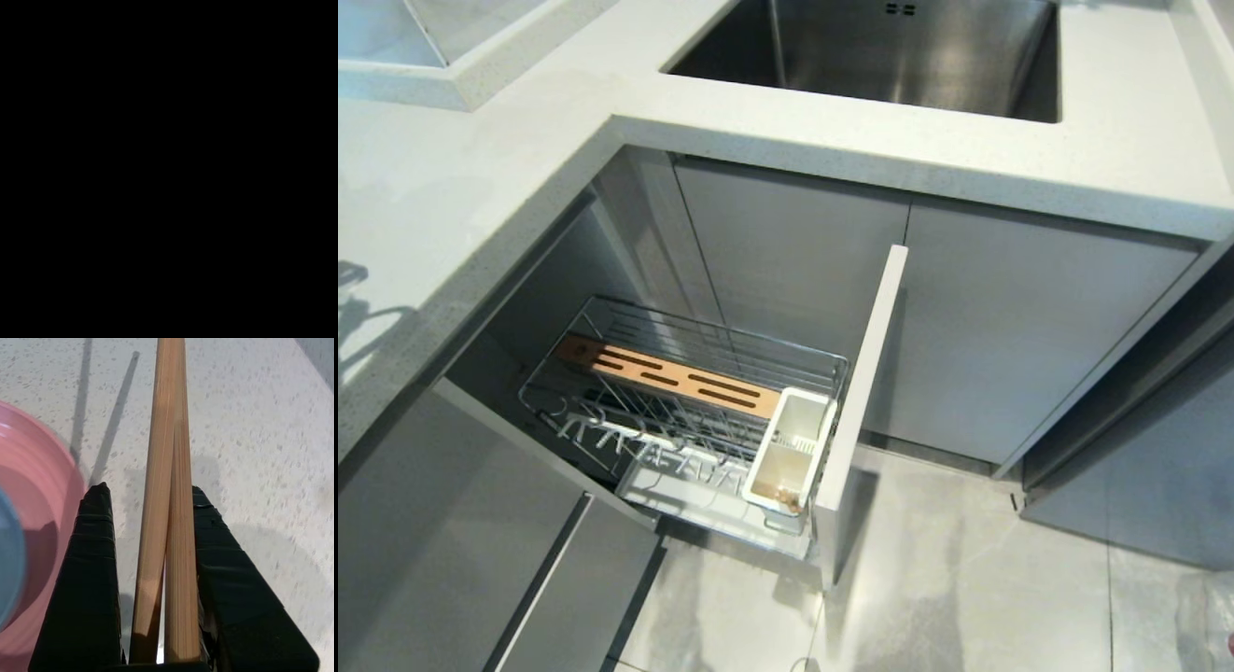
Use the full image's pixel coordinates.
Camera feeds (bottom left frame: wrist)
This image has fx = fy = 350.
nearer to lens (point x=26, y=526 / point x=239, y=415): point x=26, y=526
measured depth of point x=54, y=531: 229 mm
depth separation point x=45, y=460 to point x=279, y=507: 36 mm
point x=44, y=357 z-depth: 276 mm
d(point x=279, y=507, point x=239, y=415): 80 mm
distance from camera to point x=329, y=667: 242 mm
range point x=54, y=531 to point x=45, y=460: 51 mm
